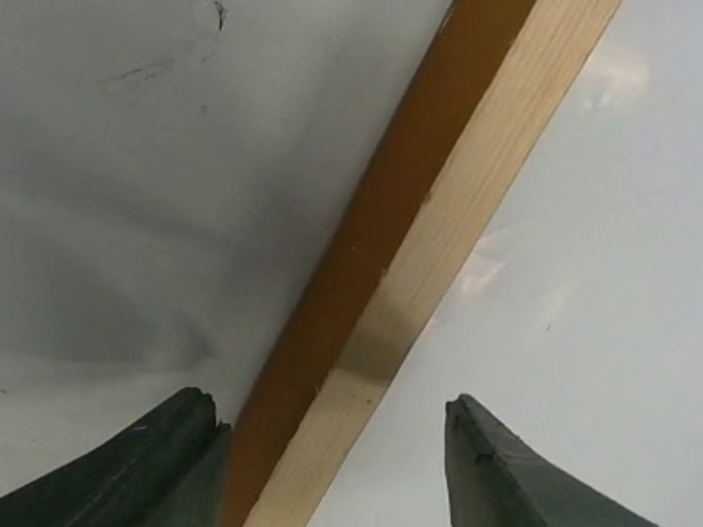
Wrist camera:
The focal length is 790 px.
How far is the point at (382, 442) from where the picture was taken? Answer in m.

0.190m

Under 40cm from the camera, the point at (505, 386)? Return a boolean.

True

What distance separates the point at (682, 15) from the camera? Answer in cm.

15.6cm

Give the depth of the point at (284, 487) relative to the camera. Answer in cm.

16.0cm

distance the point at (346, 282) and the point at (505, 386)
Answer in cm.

6.8cm

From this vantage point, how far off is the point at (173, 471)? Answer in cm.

10.8cm

